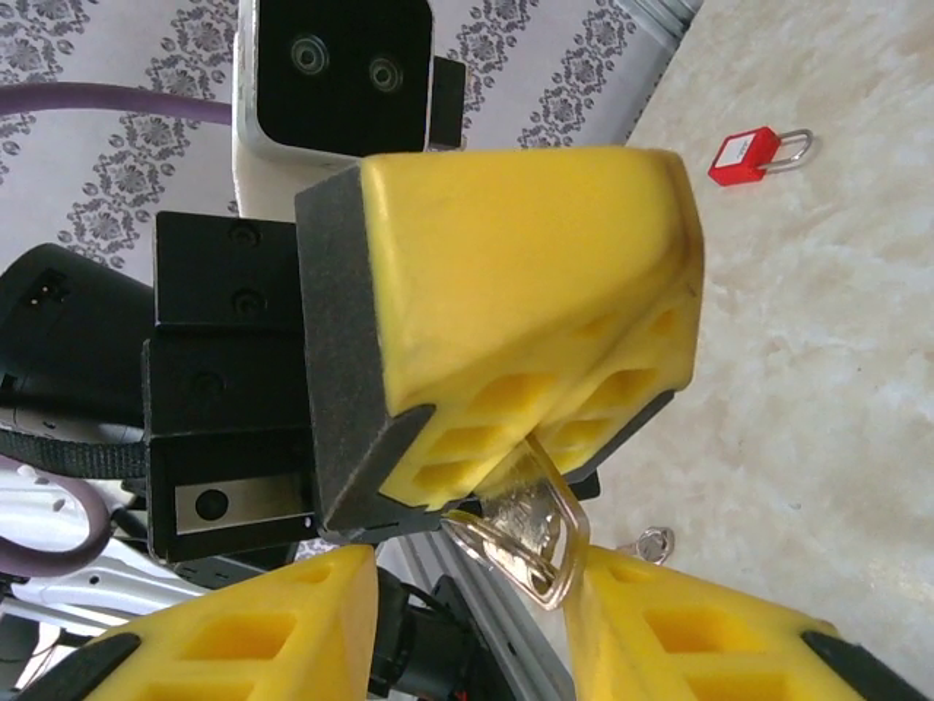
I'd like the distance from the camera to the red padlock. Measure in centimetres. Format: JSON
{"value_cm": 45.9}
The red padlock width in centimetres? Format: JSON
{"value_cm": 3.7}
